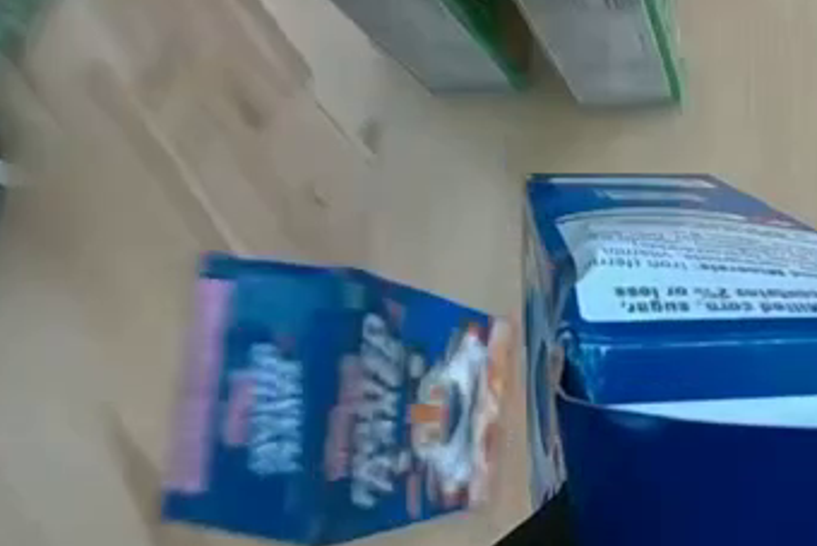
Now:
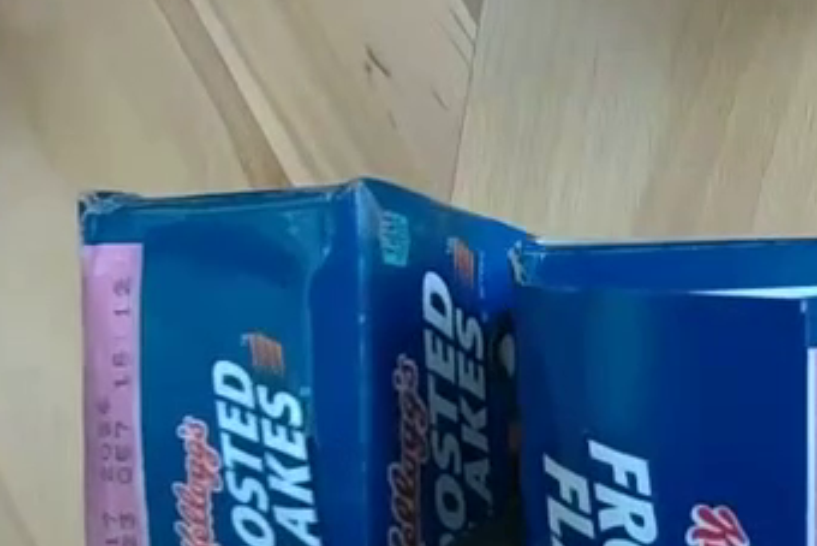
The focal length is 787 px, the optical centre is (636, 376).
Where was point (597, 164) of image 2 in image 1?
[465, 249]
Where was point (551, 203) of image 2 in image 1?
[439, 277]
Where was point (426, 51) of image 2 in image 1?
[350, 189]
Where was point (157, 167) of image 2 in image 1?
[158, 293]
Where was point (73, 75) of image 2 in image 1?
[90, 234]
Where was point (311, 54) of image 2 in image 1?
[268, 199]
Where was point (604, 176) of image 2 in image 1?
[471, 256]
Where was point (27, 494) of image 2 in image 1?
out of view
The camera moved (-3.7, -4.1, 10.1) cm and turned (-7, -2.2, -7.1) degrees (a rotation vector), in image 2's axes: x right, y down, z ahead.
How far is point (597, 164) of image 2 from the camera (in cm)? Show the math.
Match in image 1: (465, 249)
Lens distortion: small
With the camera's turn undone = (465, 249) rotated by (7, 2.2, 7.1) degrees = (515, 130)
Parallax in x = 515 − 597 = -82 px
Pixels from centre = 515 − 636 = -121 px
Depth = (focal length × move right − pixels from centre × move ahead) ÷ parallax = (787 × (-3.7) − (-121) × 10.1) ÷ (-82) = (-2911.9 − (-1222.1)) ÷ (-82) = -1689.8 ÷ (-82) = 20.6 cm
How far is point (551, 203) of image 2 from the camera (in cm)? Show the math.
Match in image 1: (439, 277)
Lens distortion: small
With the camera's turn undone = (439, 277) rotated by (7, 2.2, 7.1) degrees = (486, 156)
Parallax in x = 486 − 551 = -65 px
Pixels from centre = 486 − 636 = -150 px
Depth = (focal length × move right − pixels from centre × move ahead) ÷ parallax = (787 × (-3.7) − (-150) × 10.1) ÷ (-65) = (-2911.9 − (-1515)) ÷ (-65) = -1396.9 ÷ (-65) = 21.5 cm
